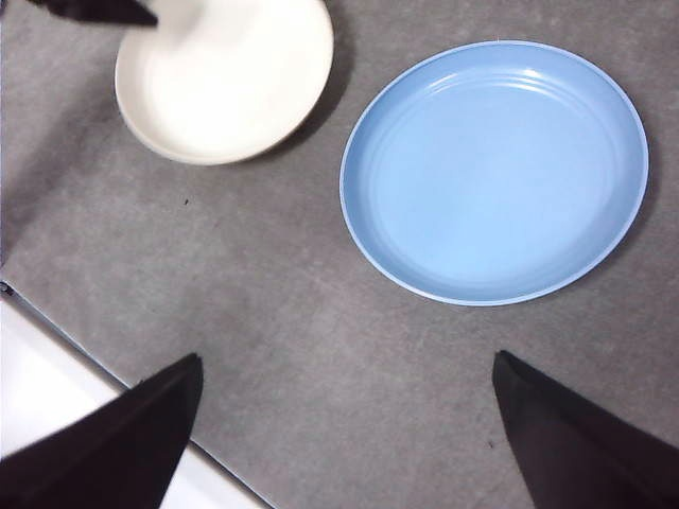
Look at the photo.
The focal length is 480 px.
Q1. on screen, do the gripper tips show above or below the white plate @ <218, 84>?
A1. Below.

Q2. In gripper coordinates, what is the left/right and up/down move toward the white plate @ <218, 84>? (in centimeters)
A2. Left 12.2 centimeters and up 5.7 centimeters.

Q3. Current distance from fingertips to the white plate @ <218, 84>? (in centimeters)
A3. 39.7 centimeters.

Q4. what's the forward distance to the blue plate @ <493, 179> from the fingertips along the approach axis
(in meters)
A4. 0.230 meters.

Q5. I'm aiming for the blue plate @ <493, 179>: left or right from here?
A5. Right.

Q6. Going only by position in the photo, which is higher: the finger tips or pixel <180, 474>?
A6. The finger tips.

